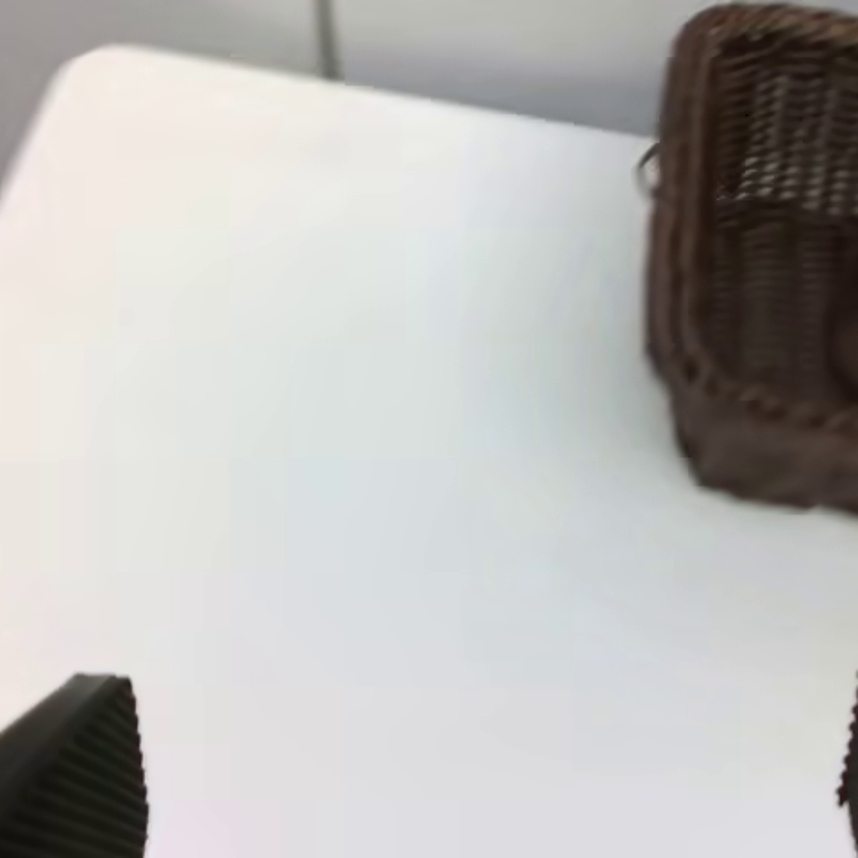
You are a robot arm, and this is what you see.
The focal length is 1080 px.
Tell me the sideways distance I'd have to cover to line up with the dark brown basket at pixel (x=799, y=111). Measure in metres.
0.137 metres to the right

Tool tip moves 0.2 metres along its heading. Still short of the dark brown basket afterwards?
yes

